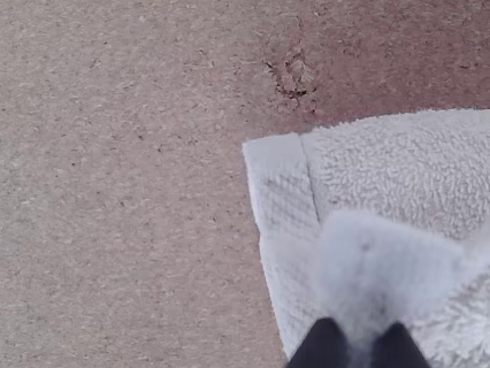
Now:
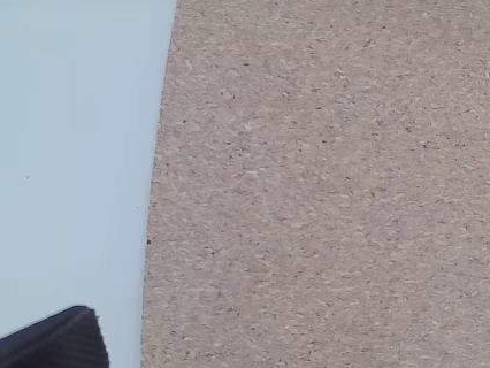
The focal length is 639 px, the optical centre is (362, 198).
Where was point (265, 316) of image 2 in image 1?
[65, 321]
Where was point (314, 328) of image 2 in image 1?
[103, 325]
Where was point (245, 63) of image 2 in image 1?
[3, 109]
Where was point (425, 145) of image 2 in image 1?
[159, 149]
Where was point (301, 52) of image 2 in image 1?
[42, 87]
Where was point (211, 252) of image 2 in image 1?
[14, 274]
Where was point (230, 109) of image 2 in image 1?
[0, 152]
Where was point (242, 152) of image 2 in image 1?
[15, 187]
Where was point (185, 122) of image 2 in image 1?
out of view
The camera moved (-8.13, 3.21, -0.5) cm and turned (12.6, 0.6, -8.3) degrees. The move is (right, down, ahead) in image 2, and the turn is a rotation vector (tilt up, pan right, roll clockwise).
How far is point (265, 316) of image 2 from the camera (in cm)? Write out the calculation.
Same point in image 1: (65, 321)
Lens distortion: too large to triangulate
Estimated depth ≈ 18.0 cm
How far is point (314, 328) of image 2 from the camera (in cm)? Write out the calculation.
Same point in image 1: (103, 325)
Lens distortion: too large to triangulate
Estimated depth ≈ 18.2 cm
